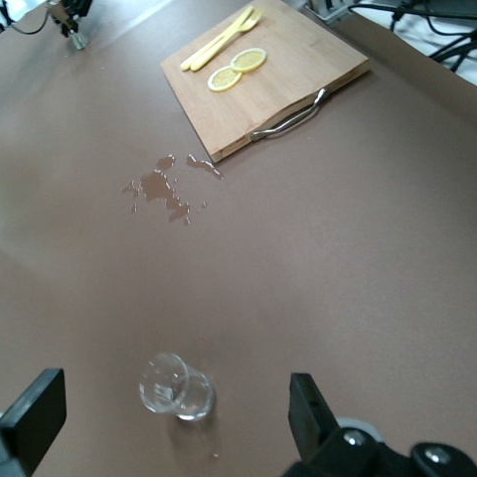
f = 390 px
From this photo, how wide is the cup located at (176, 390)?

I'd say 4.7 cm.

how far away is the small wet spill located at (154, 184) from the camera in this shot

Roughly 57.5 cm.

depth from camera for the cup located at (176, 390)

Estimated at 37.1 cm.

